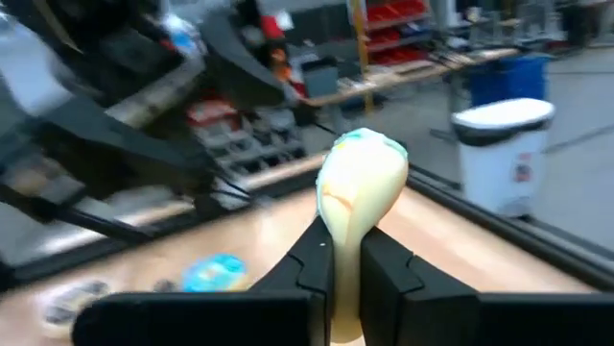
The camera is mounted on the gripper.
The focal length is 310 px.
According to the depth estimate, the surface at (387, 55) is 4.20 m from the camera.
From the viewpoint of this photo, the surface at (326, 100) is 2.22 m away.
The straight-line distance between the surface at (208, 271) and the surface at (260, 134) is 1.94 m.
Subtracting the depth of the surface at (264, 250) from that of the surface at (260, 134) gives 1.81 m.
